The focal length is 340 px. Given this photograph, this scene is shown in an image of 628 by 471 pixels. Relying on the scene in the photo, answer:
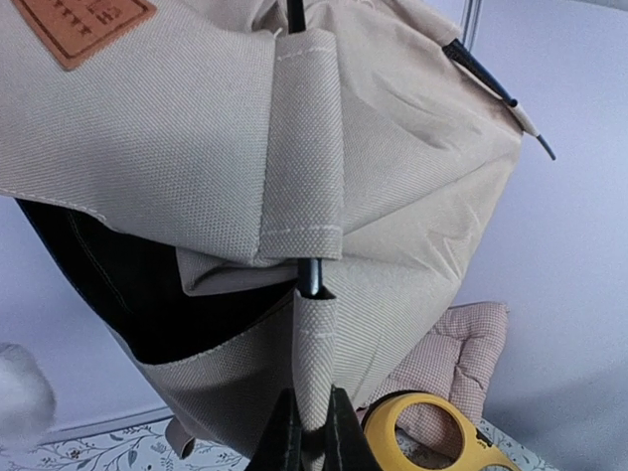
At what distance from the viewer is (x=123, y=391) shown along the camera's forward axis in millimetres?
444

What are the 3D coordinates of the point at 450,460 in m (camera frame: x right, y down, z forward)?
(0.223, 0.368, 0.440)

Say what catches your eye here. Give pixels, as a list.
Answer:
- white pompom (19,396)

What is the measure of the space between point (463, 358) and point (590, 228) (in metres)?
0.361

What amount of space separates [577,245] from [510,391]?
0.353 meters

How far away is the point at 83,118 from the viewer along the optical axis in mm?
73

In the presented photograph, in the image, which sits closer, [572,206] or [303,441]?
[303,441]

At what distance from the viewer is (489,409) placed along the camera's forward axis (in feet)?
2.124

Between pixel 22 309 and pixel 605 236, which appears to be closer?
pixel 22 309

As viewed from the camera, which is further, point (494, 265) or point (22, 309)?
point (494, 265)

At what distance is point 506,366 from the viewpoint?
635 mm

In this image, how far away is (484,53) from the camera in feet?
2.023

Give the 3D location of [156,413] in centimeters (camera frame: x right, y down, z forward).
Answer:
(-26.9, 30.6, 48.3)

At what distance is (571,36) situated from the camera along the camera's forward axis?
18.16 inches

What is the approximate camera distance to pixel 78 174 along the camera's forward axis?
0.246ft

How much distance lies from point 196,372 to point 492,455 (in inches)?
22.43

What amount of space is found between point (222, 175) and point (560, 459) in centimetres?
85.0

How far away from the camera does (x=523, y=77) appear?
1.840 feet
